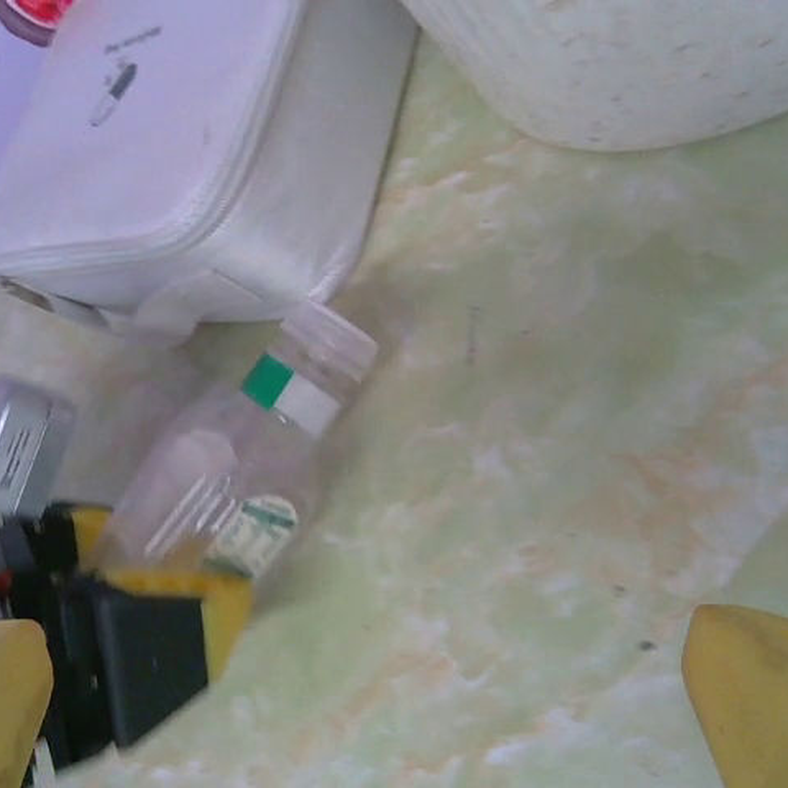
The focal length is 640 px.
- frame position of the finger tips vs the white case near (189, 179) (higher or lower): Lower
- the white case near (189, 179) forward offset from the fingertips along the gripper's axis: 21.1 cm
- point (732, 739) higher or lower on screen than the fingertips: Lower
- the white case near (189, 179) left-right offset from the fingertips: Left by 7.0 cm
